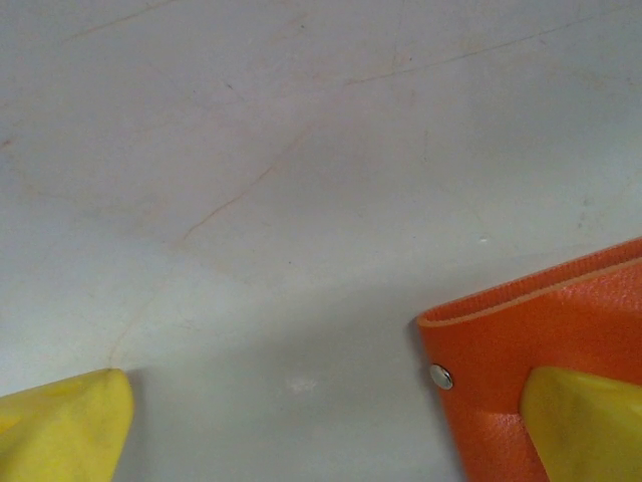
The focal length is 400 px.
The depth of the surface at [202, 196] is 9.1 cm.
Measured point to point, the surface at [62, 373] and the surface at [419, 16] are 12.1 cm apart.
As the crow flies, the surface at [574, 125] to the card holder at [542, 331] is 4.8 cm.
